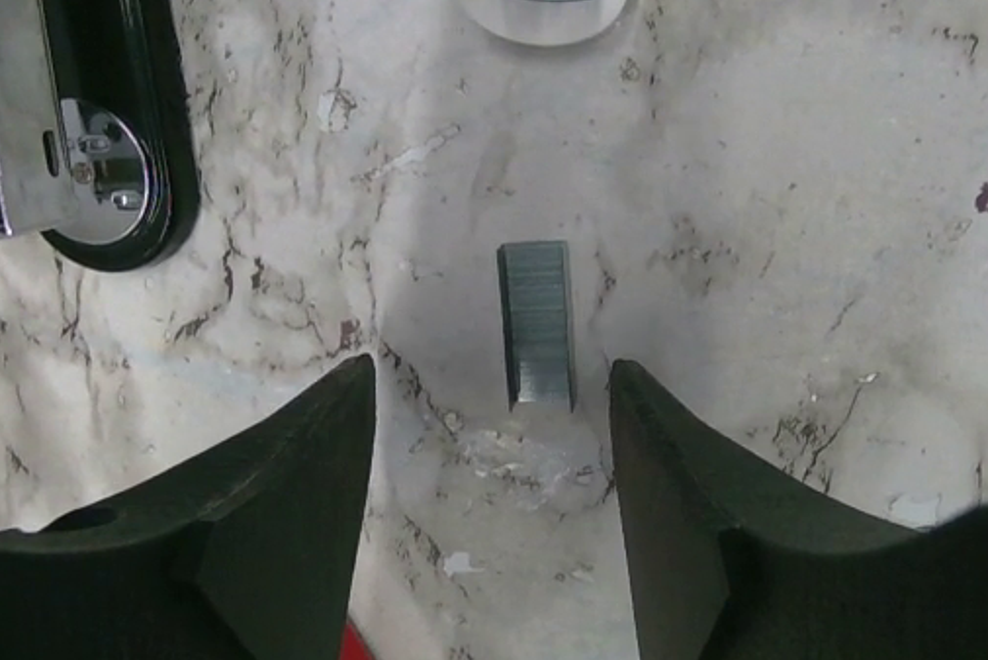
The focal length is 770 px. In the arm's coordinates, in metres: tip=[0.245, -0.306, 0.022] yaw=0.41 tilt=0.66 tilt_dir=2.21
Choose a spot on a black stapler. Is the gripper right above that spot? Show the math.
Black stapler: at (40, 57)
Spot straight below the gripper: (500, 365)
Error right in the picture ≈ -0.074 m
Error up in the picture ≈ 0.061 m
Picture right, in the arm's axes = (cos(yaw), sin(yaw)) = (cos(0.41), sin(0.41)) = (0.917, 0.399)
Picture up, in the arm's axes = (-sin(yaw), cos(yaw)) = (-0.399, 0.917)
Move = error right × picture right + error up × picture up = -0.074 × (0.917, 0.399) + 0.061 × (-0.399, 0.917) = (-0.092, 0.026) m
Goal = tip + move = (0.245, -0.306) + (-0.092, 0.026) = (0.153, -0.280) m
Distance to move = √((-0.092)² + 0.026²) = 0.096 m
Lined up (within 0.02 m)? 0.096 ≥ 0.02, so no
